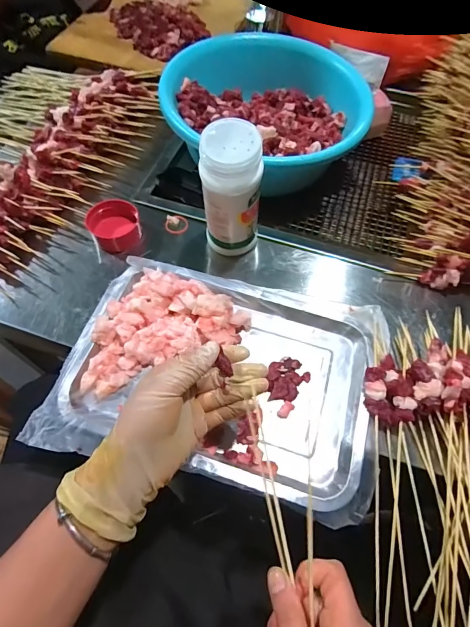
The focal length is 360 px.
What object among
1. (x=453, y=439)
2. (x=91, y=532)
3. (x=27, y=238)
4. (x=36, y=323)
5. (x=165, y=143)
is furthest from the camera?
(x=165, y=143)

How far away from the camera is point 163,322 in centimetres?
40.4

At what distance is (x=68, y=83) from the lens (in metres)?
0.606

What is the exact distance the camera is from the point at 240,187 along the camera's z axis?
0.361 metres

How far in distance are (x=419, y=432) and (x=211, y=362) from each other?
0.758 feet

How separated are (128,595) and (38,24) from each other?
0.953 meters

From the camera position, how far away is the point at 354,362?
398 mm

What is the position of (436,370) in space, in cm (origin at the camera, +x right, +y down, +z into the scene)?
(20.3, 5.7, 36.4)

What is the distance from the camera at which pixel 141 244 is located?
19.01 inches

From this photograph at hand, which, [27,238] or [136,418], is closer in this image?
[136,418]

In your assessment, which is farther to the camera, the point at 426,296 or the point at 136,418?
the point at 426,296

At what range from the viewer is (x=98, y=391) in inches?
14.50

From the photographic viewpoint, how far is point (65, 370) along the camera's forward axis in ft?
1.232

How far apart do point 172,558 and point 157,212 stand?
44.9cm

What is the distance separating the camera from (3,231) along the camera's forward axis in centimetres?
44.5

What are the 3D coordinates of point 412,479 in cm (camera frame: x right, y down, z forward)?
(17.3, 16.2, 35.3)

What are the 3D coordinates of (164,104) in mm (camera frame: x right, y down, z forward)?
(-95, -282, 489)

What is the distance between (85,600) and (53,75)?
748 millimetres

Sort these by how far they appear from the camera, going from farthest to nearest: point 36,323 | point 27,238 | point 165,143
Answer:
1. point 165,143
2. point 27,238
3. point 36,323

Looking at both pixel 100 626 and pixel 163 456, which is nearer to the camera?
pixel 163 456

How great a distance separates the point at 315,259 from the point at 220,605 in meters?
0.437

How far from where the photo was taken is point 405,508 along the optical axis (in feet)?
1.150

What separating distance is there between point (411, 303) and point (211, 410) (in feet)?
0.960
